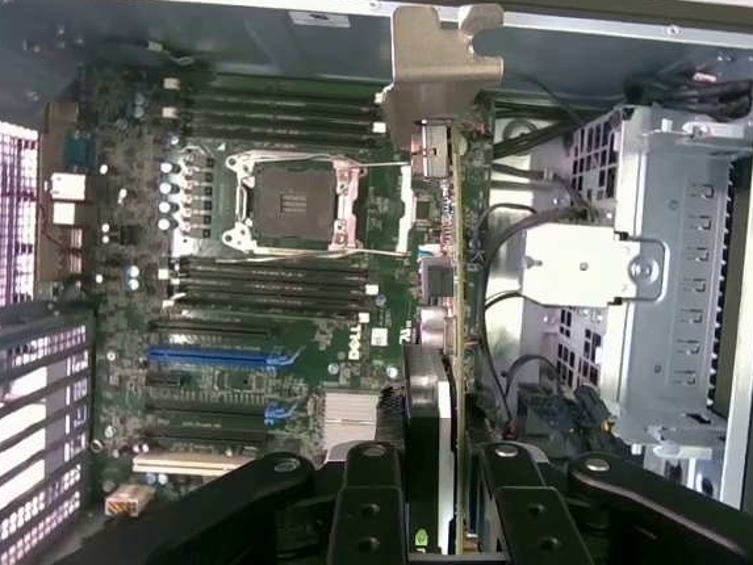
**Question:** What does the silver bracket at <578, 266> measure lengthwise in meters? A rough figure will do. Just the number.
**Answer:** 0.08

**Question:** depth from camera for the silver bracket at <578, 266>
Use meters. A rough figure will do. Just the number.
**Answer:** 0.31

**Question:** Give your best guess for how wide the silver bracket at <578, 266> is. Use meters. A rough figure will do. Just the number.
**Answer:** 0.05

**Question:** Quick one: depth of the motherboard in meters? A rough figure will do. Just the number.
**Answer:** 0.38

